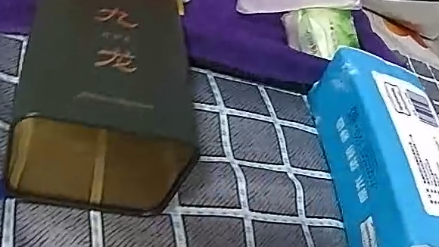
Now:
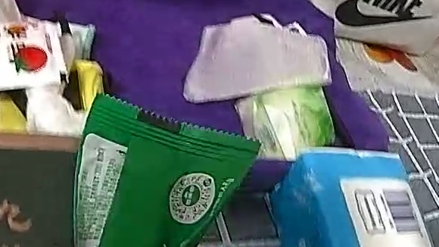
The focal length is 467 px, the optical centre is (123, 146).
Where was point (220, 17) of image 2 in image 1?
out of view
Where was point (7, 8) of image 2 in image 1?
out of view
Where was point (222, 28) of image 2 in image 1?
out of view
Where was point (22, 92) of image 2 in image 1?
out of view
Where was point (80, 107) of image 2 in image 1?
out of view
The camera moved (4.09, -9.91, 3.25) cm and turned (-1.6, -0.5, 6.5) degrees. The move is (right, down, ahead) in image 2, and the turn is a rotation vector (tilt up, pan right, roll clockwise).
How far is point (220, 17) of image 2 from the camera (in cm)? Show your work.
In image 1: out of view, so can't triangulate
Estimated depth ~ 41.3 cm
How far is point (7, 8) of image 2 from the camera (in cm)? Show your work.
In image 1: out of view, so can't triangulate
Estimated depth ~ 31.0 cm
